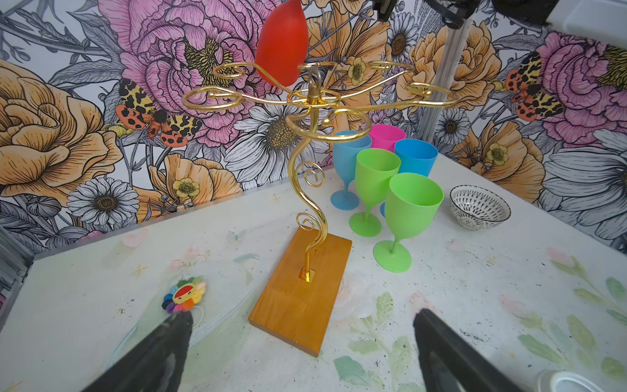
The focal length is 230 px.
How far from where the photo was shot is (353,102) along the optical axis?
68.9cm

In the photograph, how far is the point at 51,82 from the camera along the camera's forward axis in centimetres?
37.1

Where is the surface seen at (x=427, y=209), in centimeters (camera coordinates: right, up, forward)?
(17.1, -1.9, 35.8)

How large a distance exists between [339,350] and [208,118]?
0.505m

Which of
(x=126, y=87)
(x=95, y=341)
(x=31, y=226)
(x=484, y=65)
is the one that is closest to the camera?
(x=95, y=341)

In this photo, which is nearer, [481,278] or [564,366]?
[564,366]

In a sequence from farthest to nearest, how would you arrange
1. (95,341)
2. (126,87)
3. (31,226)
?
(31,226) → (126,87) → (95,341)

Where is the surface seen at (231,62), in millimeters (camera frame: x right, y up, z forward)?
(-176, 266, 485)

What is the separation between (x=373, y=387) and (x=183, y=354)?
334mm

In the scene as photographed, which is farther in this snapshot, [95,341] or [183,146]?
[183,146]

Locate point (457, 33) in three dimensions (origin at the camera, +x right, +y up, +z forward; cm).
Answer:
(43.0, 45.8, 71.4)

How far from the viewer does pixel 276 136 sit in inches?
24.66

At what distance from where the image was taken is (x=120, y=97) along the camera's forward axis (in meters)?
0.426

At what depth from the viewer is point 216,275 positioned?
447mm

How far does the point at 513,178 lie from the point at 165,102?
93.9 cm

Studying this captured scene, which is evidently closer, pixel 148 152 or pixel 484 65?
pixel 148 152

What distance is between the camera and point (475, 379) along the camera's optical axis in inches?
2.67

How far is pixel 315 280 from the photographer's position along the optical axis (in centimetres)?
42.4

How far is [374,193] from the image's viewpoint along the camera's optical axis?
1.496ft

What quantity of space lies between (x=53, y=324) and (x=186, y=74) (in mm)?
477

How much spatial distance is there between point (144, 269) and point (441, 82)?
0.975m

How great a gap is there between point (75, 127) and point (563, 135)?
3.525 feet

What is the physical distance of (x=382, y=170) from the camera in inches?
19.52
